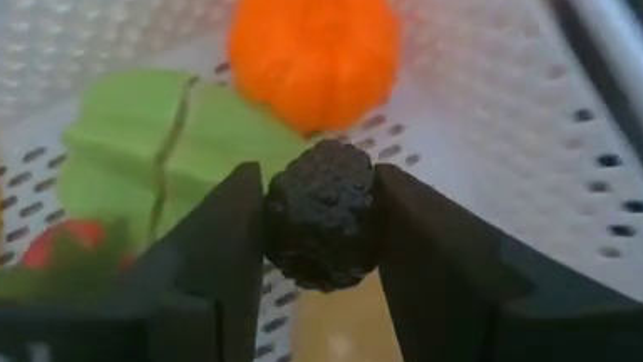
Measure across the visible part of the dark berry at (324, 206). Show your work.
Real size ≈ 2.8 cm
Endpoints: (324, 141), (324, 290)
Size in the image = 290 - 141 = 149 px
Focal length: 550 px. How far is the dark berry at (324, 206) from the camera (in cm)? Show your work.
Depth = focal length * real size / size in the image = 550 * 2.8 / 149 = 10.3 cm
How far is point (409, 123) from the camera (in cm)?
18.5
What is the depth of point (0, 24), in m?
0.133
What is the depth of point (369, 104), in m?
0.157
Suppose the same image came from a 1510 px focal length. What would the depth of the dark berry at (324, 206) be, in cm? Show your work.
Depth = focal length * real size / size in the image = 1510 * 2.8 / 149 = 28.4 cm
